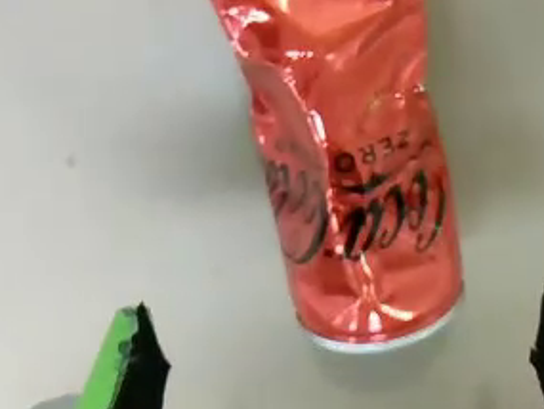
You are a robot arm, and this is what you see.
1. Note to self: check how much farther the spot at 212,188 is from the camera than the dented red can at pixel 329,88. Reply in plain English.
How much farther the spot at 212,188 is than the dented red can at pixel 329,88 from the camera: 6.7 cm.
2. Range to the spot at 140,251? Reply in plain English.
The depth at the spot at 140,251 is 23.5 cm.
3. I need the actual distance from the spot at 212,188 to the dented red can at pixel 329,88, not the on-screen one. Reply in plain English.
As the crow flies, the spot at 212,188 to the dented red can at pixel 329,88 is 7.7 cm.
